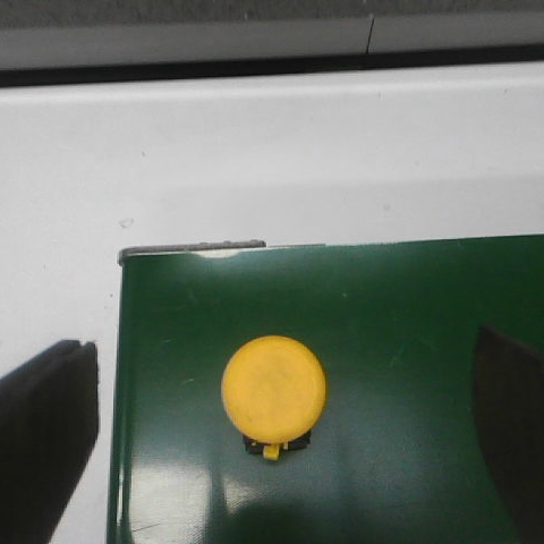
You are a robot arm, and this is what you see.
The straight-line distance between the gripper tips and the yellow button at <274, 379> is 0.11 meters.
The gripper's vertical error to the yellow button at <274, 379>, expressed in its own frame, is 0.06 meters down.
